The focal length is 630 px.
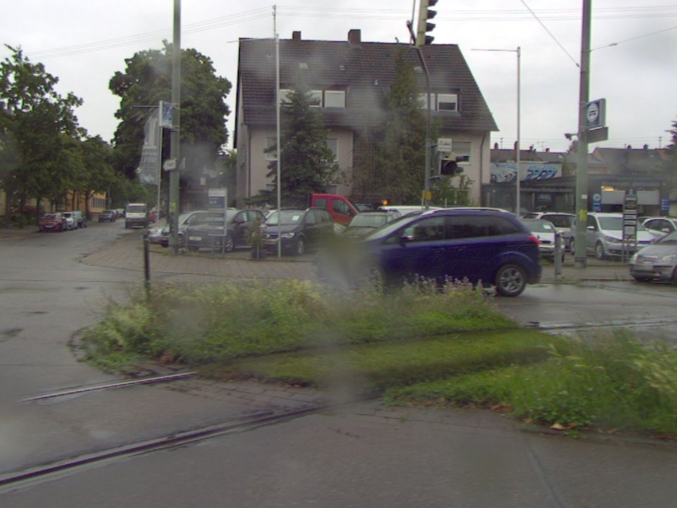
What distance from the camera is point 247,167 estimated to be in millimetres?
39524

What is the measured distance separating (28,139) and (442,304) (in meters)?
41.8

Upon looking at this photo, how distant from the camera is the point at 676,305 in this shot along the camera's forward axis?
36.6 ft

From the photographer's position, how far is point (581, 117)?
69.7ft

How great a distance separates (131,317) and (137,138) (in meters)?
32.4

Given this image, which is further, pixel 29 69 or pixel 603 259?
pixel 29 69

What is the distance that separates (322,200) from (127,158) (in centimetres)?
1654

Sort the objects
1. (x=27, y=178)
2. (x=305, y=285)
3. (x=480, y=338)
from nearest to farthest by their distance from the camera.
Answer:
(x=480, y=338) < (x=305, y=285) < (x=27, y=178)

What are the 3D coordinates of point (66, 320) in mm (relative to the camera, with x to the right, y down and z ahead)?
(-3503, 835, 7827)

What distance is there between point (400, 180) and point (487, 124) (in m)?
8.31

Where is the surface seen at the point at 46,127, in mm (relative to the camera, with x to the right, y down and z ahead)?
(-20630, -8530, 41989)

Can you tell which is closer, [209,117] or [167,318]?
[167,318]

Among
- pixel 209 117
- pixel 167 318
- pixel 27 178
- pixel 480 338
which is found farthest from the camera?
pixel 27 178

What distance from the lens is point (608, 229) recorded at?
24.2 meters

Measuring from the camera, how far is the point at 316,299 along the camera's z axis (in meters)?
8.34

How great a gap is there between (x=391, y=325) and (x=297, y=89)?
93.6ft

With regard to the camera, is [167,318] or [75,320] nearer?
[167,318]

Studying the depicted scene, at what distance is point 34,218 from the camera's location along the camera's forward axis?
2021 inches

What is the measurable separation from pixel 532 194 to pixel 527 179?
7127mm

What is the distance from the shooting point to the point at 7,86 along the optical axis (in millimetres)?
40969

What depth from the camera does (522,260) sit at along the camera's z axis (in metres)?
13.1

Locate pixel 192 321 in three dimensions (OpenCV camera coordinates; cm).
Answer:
(-164, 73, 702)

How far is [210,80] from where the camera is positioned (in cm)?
3567
